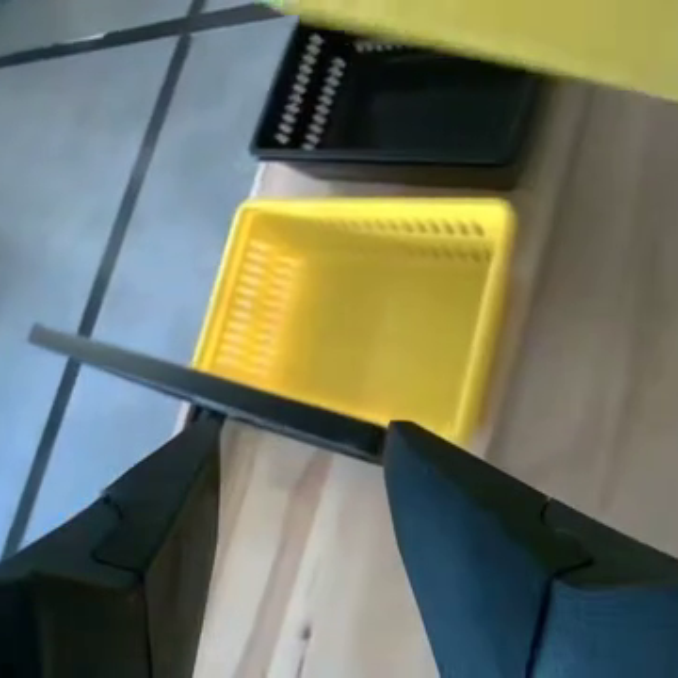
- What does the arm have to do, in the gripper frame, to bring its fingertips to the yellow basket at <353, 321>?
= Right by 4.8 cm; down by 6.2 cm; forward by 27.1 cm.
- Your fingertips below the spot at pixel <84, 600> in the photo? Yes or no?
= No.
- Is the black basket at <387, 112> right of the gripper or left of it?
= right
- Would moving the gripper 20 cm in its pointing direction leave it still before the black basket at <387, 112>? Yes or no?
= Yes.
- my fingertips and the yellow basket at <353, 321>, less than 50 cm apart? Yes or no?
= Yes.
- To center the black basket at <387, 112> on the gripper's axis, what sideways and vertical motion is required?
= Right by 8.0 cm; up by 6.3 cm.
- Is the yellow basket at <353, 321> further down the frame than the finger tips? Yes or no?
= No.
